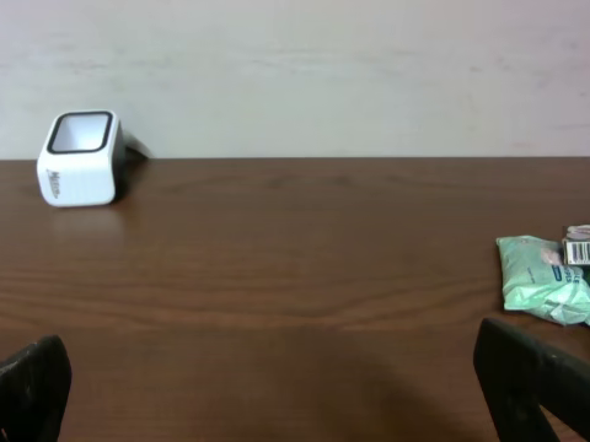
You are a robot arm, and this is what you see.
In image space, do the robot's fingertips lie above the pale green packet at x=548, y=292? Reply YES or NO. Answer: NO
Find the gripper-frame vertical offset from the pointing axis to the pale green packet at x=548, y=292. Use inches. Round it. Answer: down by 4 inches
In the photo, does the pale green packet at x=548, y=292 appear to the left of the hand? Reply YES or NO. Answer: NO
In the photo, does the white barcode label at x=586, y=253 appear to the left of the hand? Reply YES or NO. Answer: NO
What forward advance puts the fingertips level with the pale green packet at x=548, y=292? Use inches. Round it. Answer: approx. 8 inches
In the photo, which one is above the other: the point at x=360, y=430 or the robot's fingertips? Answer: the robot's fingertips
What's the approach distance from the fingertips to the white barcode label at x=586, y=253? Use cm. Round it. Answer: approx. 22 centimetres
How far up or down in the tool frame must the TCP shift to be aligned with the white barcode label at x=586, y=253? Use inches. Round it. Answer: down by 4 inches
